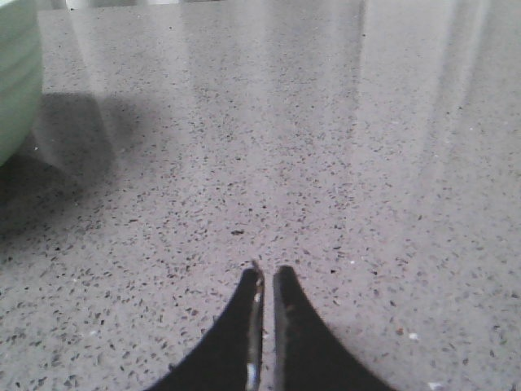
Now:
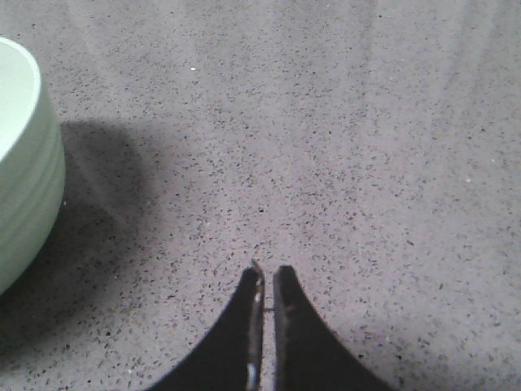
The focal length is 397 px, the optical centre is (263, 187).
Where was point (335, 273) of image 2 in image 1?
[311, 205]
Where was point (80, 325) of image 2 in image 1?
[30, 241]
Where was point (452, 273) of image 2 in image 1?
[431, 207]
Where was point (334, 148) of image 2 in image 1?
[316, 117]
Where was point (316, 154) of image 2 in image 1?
[298, 121]
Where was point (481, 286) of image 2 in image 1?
[462, 218]
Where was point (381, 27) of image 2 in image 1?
[365, 41]
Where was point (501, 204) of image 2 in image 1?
[481, 158]
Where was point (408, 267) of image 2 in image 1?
[386, 202]
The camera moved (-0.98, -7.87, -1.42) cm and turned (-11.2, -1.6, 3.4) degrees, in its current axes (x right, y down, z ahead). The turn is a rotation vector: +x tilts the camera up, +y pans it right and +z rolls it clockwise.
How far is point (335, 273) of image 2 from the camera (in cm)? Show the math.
Match in image 1: (311, 205)
Lens distortion: small
Corrected for the turn = (311, 205) rotated by (11.2, 1.6, -3.4) degrees = (322, 124)
Parallax in y = 124 - 273 = -149 px
Pixels from centre = 124 - 187 = -63 px
Depth = (focal length * move down - pixels from centre * move ahead) / parallax = (397 * (-7.87) - (-63) * (-1.42)) / (-149) = (-3124.39 - 89.46) / (-149) = -3213.85 / (-149) = 21.6 cm
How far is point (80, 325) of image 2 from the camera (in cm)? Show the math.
Match in image 1: (30, 241)
Lens distortion: small
Corrected for the turn = (30, 241) rotated by (11.2, 1.6, -3.4) degrees = (48, 176)
Parallax in y = 176 - 325 = -149 px
Pixels from centre = 176 - 187 = -11 px
Depth = (focal length * move down - pixels from centre * move ahead) / parallax = (397 * (-7.87) - (-11) * (-1.42)) / (-149) = (-3124.39 - 15.62) / (-149) = -3140.01 / (-149) = 21.1 cm
